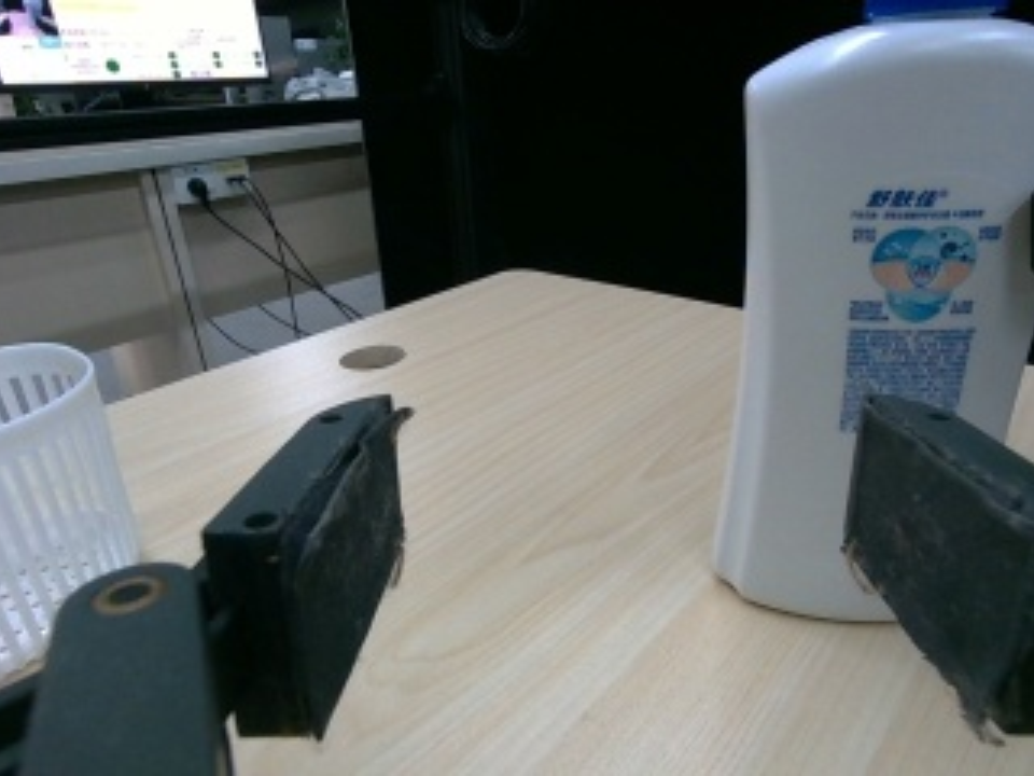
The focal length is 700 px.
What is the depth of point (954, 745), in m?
0.23
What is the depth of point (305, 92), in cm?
191.2
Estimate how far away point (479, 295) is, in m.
0.73
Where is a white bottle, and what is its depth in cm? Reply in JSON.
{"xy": [928, 111], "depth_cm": 20.6}
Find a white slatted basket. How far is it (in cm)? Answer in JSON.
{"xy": [11, 525], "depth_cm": 25.0}
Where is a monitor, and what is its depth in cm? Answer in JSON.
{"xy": [53, 43], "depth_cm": 152.2}
